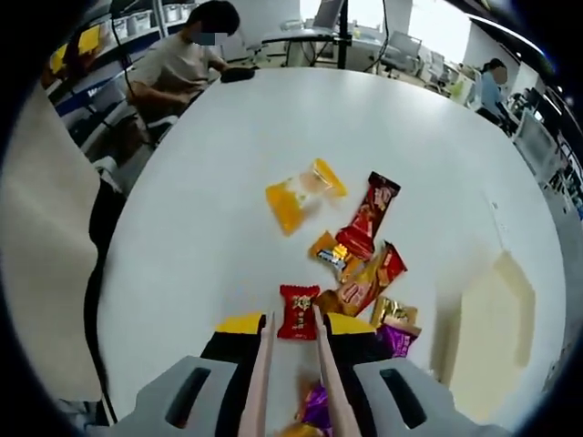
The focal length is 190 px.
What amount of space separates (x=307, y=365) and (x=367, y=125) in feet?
1.06

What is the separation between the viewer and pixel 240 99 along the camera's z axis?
1.057 feet

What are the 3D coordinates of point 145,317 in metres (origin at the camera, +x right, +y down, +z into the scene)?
(-0.154, 0.095, 0.136)

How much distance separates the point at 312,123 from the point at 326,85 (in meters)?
0.19

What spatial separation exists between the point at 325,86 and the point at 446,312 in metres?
0.45

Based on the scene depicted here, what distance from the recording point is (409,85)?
1.342 ft

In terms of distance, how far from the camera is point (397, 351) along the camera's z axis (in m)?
0.11

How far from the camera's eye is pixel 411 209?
0.19 meters

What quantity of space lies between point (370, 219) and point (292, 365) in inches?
5.62

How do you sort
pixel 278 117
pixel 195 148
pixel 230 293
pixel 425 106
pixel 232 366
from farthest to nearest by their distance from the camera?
1. pixel 425 106
2. pixel 278 117
3. pixel 195 148
4. pixel 230 293
5. pixel 232 366

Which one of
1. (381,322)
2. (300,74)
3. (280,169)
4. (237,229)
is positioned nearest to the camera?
(381,322)

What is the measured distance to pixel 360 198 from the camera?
194mm

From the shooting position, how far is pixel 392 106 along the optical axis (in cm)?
30.7

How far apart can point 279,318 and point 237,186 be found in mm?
145

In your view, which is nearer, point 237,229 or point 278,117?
point 237,229

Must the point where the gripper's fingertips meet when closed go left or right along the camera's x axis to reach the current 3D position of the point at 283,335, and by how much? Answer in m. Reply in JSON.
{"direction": "left", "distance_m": 0.020}

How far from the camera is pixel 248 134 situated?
254 millimetres

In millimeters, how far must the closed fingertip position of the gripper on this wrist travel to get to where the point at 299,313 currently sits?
17

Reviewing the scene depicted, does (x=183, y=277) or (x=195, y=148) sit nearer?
(x=183, y=277)

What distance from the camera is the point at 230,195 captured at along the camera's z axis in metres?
0.20

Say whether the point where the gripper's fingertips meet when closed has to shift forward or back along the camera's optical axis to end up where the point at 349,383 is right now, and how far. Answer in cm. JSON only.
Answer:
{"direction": "back", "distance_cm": 8.1}

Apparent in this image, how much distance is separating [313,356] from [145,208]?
0.26m

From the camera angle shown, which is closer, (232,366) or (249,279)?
(232,366)

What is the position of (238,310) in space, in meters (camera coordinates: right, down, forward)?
(-0.048, 0.072, 0.145)

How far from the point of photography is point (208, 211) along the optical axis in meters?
0.19

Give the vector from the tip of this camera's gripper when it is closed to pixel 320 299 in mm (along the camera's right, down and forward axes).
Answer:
(8, 3, 14)

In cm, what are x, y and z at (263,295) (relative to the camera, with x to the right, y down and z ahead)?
(-2.6, 5.8, 15.1)
